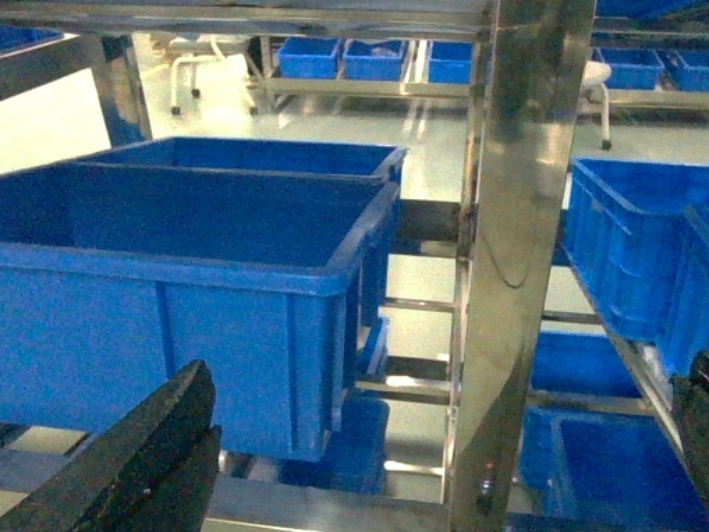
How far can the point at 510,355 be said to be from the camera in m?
0.298

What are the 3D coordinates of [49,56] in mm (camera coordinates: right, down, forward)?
(-506, -350, 970)

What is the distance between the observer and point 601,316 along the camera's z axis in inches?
28.18

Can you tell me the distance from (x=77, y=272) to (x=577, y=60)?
0.366 meters

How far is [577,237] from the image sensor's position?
0.890 metres

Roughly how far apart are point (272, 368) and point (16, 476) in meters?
0.230

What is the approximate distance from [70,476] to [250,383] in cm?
37.9

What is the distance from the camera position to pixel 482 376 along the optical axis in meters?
0.309

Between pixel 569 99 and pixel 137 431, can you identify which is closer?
pixel 137 431

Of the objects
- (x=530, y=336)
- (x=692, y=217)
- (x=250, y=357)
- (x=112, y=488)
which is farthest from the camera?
(x=692, y=217)

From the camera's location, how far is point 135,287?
42.9 centimetres

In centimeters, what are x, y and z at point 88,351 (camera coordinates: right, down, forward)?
(-21.0, 6.8, 46.5)

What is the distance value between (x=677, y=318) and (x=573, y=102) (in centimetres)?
42.5

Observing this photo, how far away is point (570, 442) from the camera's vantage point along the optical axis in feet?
2.916

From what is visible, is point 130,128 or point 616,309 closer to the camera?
point 616,309

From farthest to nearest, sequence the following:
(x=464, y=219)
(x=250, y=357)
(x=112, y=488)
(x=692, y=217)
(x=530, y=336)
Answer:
(x=464, y=219)
(x=692, y=217)
(x=250, y=357)
(x=530, y=336)
(x=112, y=488)

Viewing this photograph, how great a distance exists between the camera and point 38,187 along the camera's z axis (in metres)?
0.761

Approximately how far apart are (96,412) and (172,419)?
1.504 feet

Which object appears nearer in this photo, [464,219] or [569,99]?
[569,99]

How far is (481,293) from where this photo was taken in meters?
0.280

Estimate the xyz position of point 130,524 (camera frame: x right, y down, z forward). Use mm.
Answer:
(-29, 34, 77)

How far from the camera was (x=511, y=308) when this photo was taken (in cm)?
28.2

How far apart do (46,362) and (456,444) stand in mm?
342
